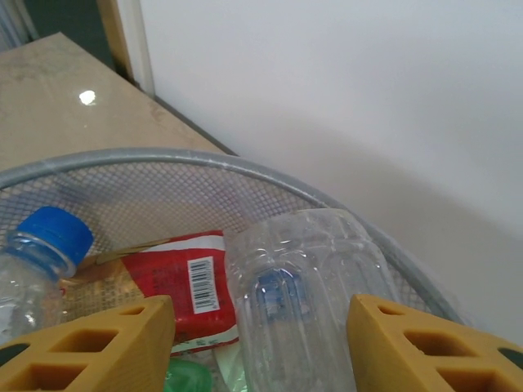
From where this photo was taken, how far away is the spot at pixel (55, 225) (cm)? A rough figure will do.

~14 centimetres

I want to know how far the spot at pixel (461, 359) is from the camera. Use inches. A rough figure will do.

~2 inches

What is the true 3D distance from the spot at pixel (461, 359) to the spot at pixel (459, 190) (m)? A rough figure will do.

~0.31 metres

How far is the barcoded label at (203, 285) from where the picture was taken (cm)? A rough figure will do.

~16 centimetres

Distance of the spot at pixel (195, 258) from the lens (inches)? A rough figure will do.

~7 inches

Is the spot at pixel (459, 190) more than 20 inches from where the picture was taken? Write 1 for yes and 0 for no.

0

